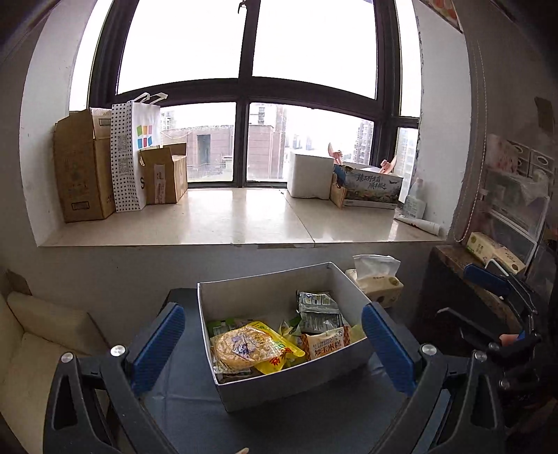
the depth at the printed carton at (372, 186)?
Roughly 79.6 cm from the viewpoint.

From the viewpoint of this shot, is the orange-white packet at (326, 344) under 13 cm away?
No

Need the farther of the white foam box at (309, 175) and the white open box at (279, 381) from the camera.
It's the white foam box.

